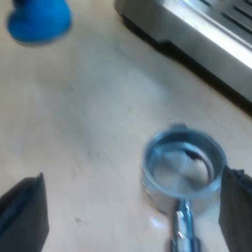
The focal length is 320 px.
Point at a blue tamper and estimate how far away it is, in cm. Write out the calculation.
Position in the image: (38, 21)
Edges: (7, 22), (71, 22)
Apparent size = 71 - 7 = 64 px
Real size ≈ 4.9 cm
Depth = focal length * real size / apparent size = 320 * 4.9 / 64 = 24.5 cm
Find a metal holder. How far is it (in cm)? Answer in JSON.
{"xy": [183, 165], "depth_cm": 26.6}
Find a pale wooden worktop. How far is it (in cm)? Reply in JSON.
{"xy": [76, 115], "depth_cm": 29.1}
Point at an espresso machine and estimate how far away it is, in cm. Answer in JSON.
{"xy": [222, 37], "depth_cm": 27.3}
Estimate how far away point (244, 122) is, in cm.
29.1
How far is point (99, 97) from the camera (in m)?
0.303
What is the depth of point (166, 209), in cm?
23.3
